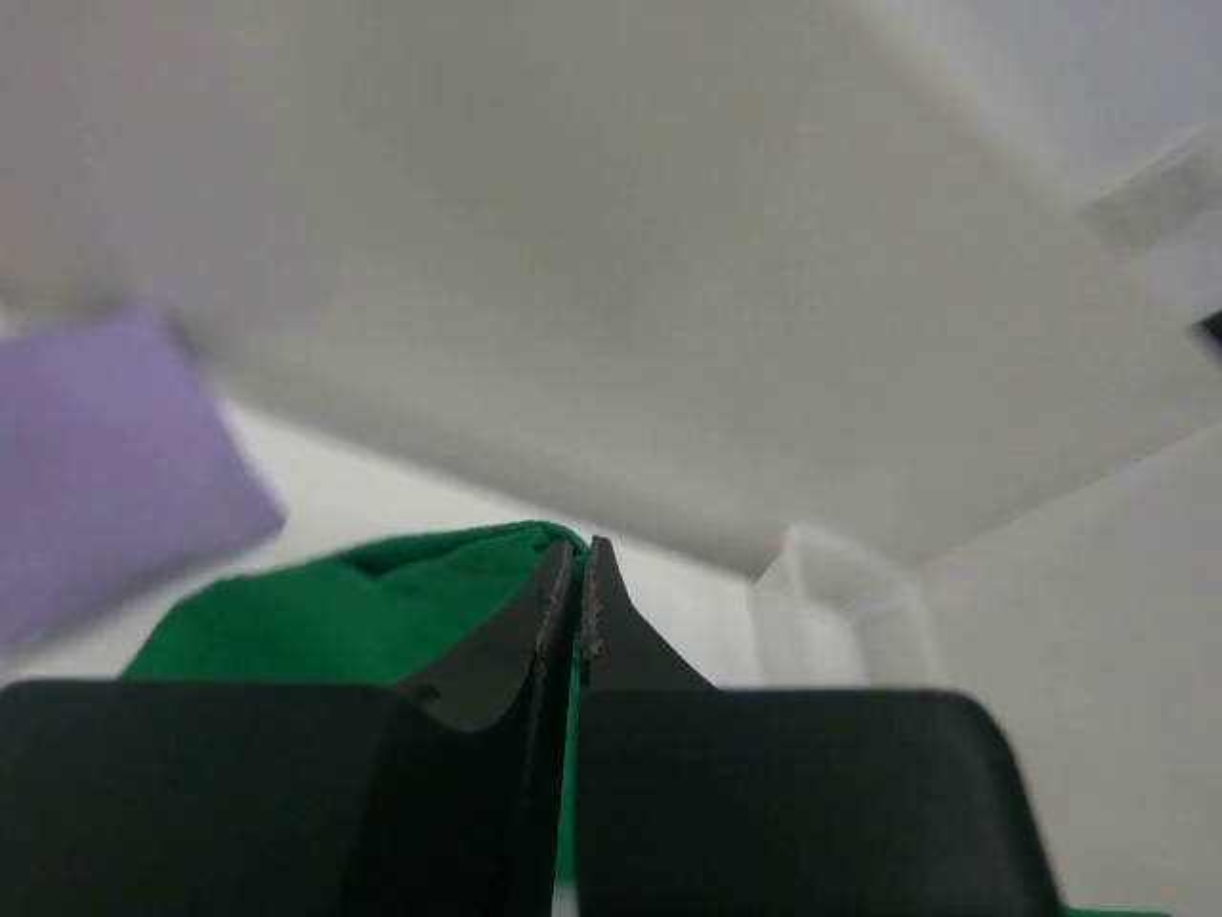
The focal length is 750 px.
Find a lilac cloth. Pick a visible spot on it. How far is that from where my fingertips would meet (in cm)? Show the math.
Where the fingertips would meet: at (580, 549), depth ≈ 14.9 cm
Lilac cloth: at (128, 488), depth ≈ 51.1 cm
Forward = object depth − fingertip depth = 51.1 − 14.9 = 36.2 cm
Right of the fingertips ≈ -32.6 cm
Down from the fingertips ≈ -0.1 cm
Distance = √(forward² + right² + down²) = √(36.2² + (-32.6)² + (-0.1)²) = 48.7 cm
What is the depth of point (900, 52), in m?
0.447
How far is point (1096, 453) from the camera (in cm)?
84.1
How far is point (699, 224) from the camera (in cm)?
54.3
